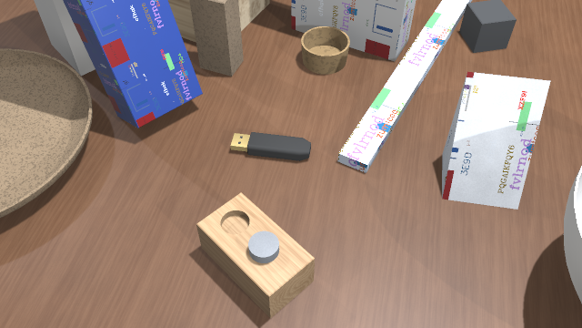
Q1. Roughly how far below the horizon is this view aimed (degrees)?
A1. 49

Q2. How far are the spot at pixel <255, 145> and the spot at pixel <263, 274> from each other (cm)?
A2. 10.8

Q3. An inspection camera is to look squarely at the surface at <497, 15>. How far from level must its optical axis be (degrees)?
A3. 90

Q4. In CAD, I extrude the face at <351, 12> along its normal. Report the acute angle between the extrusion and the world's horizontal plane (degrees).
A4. 0

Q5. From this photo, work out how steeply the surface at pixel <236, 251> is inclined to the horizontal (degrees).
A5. 0

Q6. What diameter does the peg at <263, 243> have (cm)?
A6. 1.7

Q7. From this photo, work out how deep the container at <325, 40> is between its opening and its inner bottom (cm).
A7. 1.7

